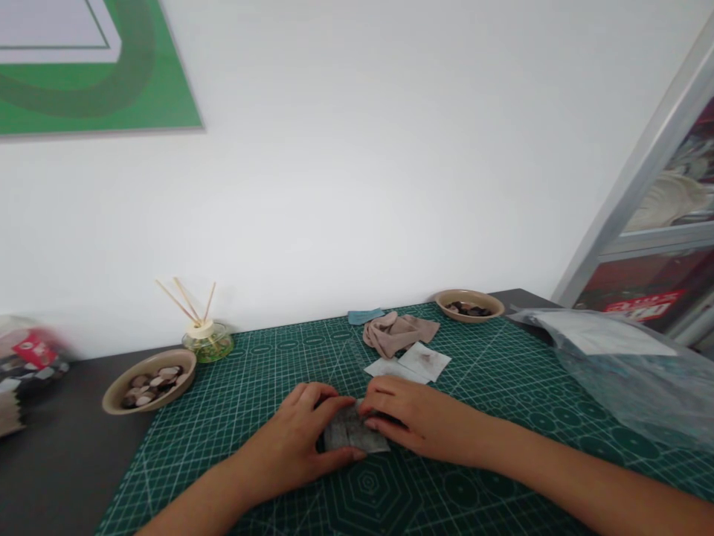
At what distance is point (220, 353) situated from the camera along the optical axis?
1.206ft

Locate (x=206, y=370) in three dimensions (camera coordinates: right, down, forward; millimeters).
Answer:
(-245, 220, 345)

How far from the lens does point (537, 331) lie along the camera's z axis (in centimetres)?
44.6

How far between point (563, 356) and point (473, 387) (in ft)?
0.510

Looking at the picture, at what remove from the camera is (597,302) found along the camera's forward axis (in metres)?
0.913

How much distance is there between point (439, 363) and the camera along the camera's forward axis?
0.369m

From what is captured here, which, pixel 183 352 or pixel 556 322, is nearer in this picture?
pixel 183 352

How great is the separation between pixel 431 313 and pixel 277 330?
1.040 ft

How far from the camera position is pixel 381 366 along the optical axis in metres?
0.361

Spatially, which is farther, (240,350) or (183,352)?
(240,350)

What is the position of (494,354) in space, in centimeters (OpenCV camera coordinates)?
(21.1, 17.9, 39.2)

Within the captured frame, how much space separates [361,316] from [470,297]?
0.713ft

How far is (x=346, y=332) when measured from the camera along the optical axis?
1.450 ft

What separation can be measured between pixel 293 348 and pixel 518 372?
341mm

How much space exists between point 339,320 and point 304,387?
0.202m

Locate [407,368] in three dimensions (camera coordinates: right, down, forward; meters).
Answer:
(0.072, 0.200, 0.358)

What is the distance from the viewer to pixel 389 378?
0.287 metres

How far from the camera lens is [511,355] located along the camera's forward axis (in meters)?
0.391

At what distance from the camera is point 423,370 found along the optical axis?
35.5 centimetres

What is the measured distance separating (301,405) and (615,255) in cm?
79.6
